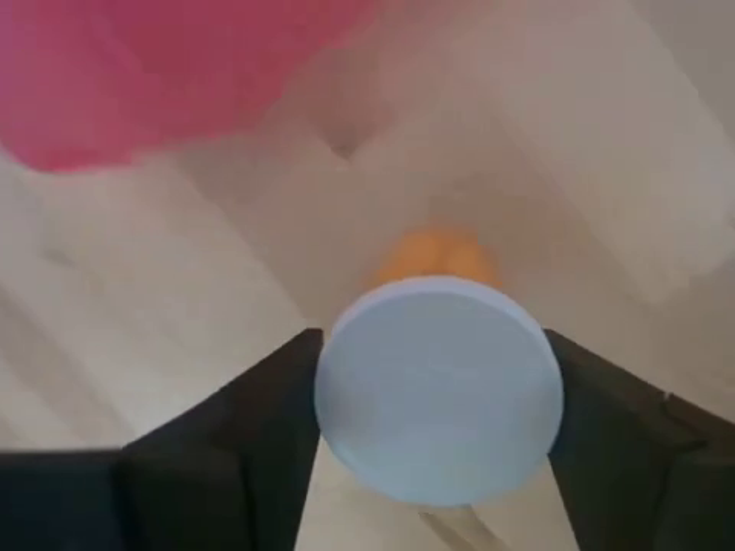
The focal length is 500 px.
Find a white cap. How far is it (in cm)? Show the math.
Location: (438, 389)
Opposite edges: (439, 276), (439, 505)
Span in pixels = 505 − 276 = 229 px
Real span ≈ 4.4 cm
Distance from the camera = focal length × real span ÷ span in pixels = 500 × 4.4 ÷ 229 = 9.6 cm
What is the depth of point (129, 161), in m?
0.172
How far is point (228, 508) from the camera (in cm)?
5.1
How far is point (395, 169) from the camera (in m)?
0.164
